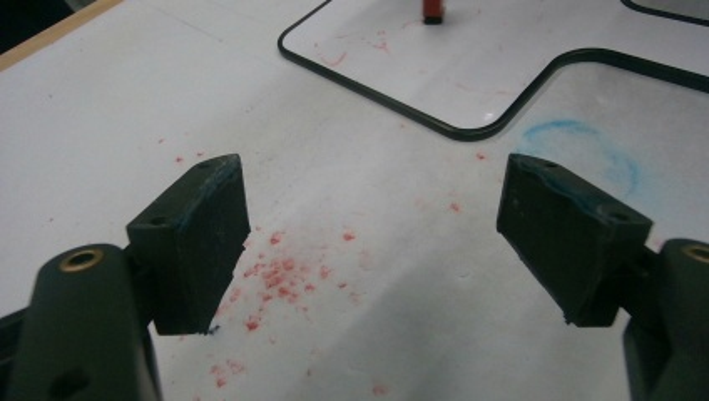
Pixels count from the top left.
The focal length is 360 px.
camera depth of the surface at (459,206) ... 15.1 centimeters
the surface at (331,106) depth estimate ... 19.8 centimeters
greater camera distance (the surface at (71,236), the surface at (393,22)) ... the surface at (393,22)
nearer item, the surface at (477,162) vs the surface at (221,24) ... the surface at (477,162)
